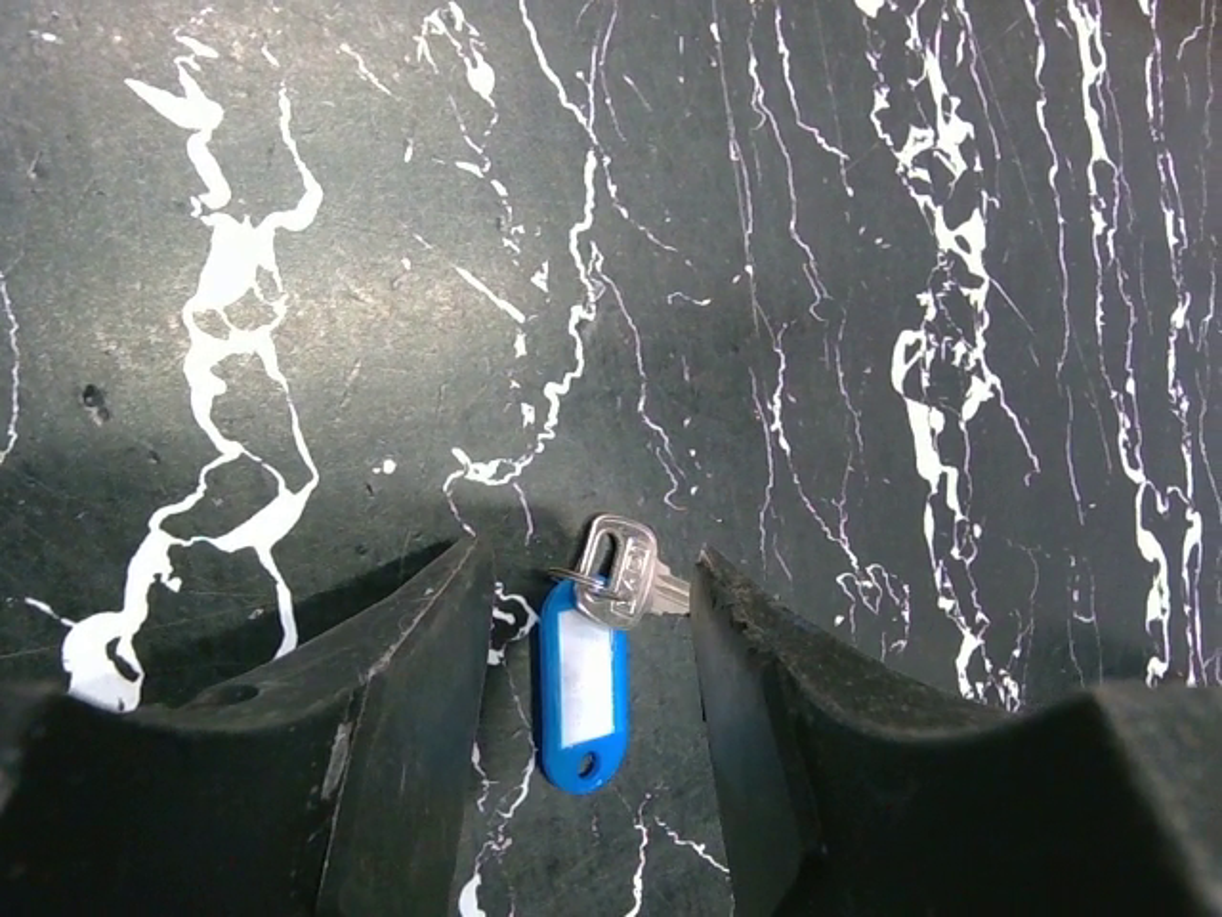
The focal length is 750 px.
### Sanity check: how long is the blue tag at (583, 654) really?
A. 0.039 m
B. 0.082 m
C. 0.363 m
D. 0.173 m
A

